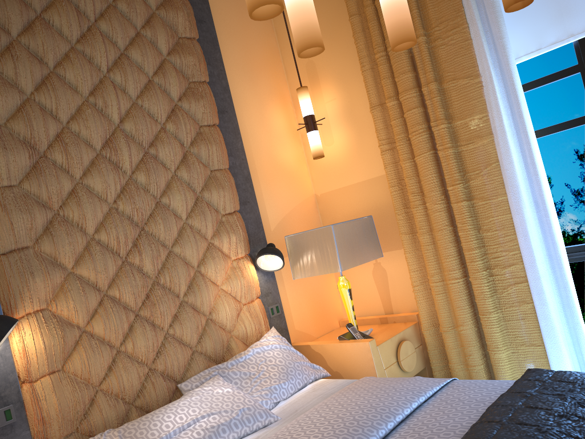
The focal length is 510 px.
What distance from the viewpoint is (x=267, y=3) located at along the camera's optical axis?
1.18m

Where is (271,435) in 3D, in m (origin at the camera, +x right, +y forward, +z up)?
(-0.09, 2.22, -0.90)

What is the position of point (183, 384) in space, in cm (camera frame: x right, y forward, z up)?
(-59, 275, -84)

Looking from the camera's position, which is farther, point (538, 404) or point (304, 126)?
point (304, 126)

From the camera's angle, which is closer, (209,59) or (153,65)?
(153,65)

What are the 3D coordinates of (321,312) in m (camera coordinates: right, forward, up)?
(0.22, 3.86, -0.63)

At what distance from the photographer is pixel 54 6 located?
265 centimetres

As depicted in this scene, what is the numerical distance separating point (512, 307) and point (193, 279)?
1.90 m

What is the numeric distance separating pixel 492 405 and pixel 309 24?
153 centimetres

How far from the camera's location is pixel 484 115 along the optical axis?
2950 mm

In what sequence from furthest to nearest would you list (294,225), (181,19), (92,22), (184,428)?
1. (294,225)
2. (181,19)
3. (92,22)
4. (184,428)

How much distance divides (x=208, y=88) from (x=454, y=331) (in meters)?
2.23

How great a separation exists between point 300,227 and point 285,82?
1.18m

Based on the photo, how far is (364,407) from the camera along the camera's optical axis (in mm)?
2212

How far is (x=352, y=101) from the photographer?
370 centimetres

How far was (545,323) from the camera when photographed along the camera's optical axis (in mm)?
2884

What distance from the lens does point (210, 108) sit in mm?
3280

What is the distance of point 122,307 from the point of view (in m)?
2.61

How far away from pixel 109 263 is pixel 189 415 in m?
0.86

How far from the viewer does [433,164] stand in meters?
3.15

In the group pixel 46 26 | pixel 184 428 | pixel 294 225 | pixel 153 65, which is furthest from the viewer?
pixel 294 225

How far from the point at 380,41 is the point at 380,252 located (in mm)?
1386
